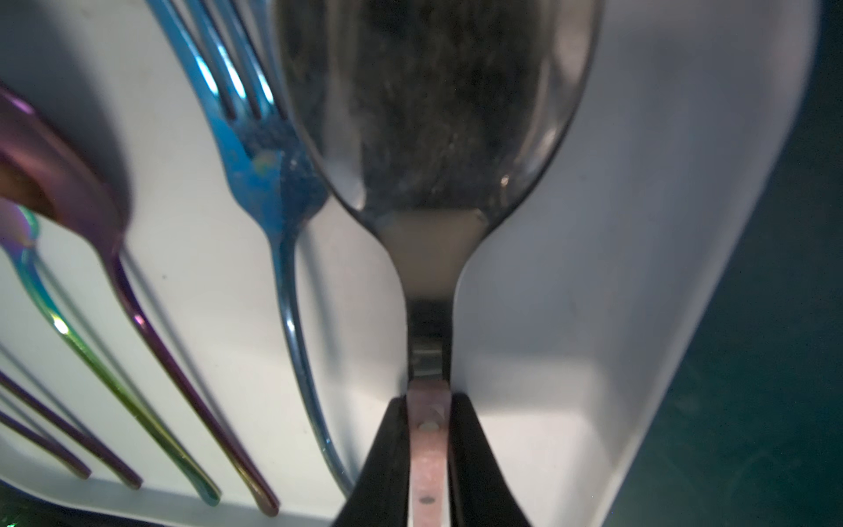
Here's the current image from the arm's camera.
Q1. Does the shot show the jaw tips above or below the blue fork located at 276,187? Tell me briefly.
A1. The jaw tips appear below the blue fork located at 276,187 in the shot.

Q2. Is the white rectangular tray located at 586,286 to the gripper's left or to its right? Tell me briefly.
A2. Relative to the gripper, the white rectangular tray located at 586,286 is on the right.

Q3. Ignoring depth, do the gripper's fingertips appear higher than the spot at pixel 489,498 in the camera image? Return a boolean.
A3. True.

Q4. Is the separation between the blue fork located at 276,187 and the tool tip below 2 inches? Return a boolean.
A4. false

